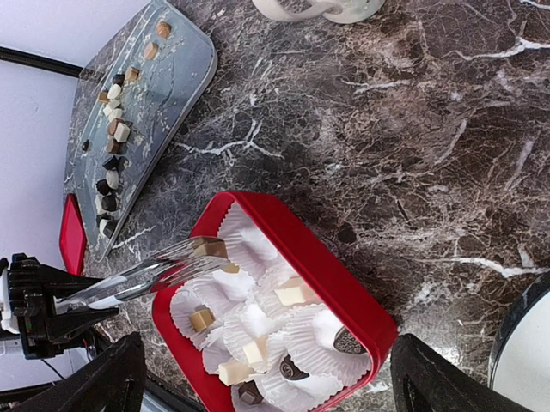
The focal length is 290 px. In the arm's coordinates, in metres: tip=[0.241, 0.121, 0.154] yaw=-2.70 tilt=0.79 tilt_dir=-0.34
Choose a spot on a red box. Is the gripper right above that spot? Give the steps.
Red box: at (348, 299)
Going straight down, the gripper lands at: (378, 284)
Offset right in the picture ~ -0.012 m
Offset up in the picture ~ -0.005 m
Picture right, in the arm's axes = (cos(yaw), sin(yaw)) = (cos(-2.70), sin(-2.70)) = (-0.904, -0.427)
Picture up, in the arm's axes = (-sin(yaw), cos(yaw)) = (0.427, -0.904)
Move = offset right * picture right + offset up * picture up = -0.012 * (-0.904, -0.427) + (-0.005) * (0.427, -0.904) = (0.009, 0.010) m
New position = tip + move = (0.241, 0.121) + (0.009, 0.010) = (0.250, 0.131) m
Distance to move = sqrt(0.009**2 + 0.010**2) = 0.013 m
Lined up (within 0.02 m)? 0.013 < 0.02, so yes
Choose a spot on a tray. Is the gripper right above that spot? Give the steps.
Tray: at (157, 100)
Going straight down, the gripper lands at: (378, 284)
Offset right in the picture ~ -0.300 m
Offset up in the picture ~ 0.230 m
Picture right, in the arm's axes = (cos(yaw), sin(yaw)) = (cos(-2.70), sin(-2.70)) = (-0.904, -0.427)
Picture up, in the arm's axes = (-sin(yaw), cos(yaw)) = (0.427, -0.904)
Move = offset right * picture right + offset up * picture up = -0.300 * (-0.904, -0.427) + 0.230 * (0.427, -0.904) = (0.369, -0.080) m
New position = tip + move = (0.241, 0.121) + (0.369, -0.080) = (0.610, 0.041) m
Distance to move = sqrt(0.369**2 + (-0.080)**2) = 0.378 m
Lined up (within 0.02 m)? 0.378 >= 0.02, so no
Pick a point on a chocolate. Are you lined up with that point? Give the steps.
Chocolate: at (289, 369)
Going straight down, the gripper lands at: (378, 284)
Offset right in the picture ~ -0.072 m
Offset up in the picture ~ -0.083 m
Picture right, in the arm's axes = (cos(yaw), sin(yaw)) = (cos(-2.70), sin(-2.70)) = (-0.904, -0.427)
Picture up, in the arm's axes = (-sin(yaw), cos(yaw)) = (0.427, -0.904)
Move = offset right * picture right + offset up * picture up = -0.072 * (-0.904, -0.427) + (-0.083) * (0.427, -0.904) = (0.030, 0.106) m
New position = tip + move = (0.241, 0.121) + (0.030, 0.106) = (0.271, 0.227) m
Distance to move = sqrt(0.030**2 + 0.106**2) = 0.110 m
Lined up (within 0.02 m)? 0.110 >= 0.02, so no
